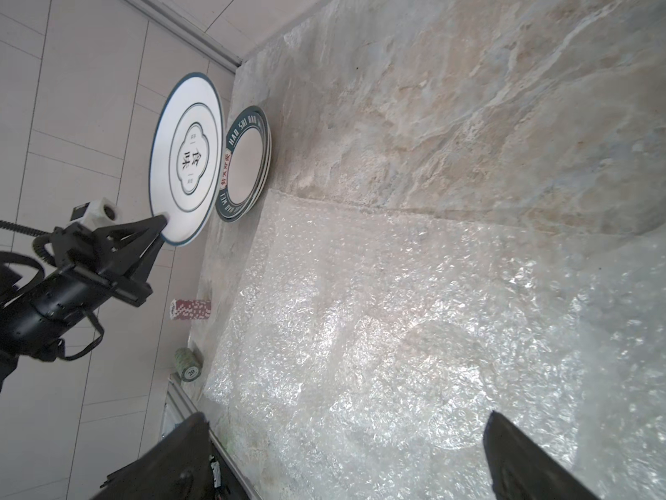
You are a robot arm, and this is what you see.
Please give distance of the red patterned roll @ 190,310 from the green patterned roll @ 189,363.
10.6 cm
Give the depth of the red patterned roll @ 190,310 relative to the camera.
60.2 cm
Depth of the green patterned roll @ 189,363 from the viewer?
60.0 cm
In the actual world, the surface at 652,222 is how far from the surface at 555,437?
14.5 cm
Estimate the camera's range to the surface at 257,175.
52.5 cm
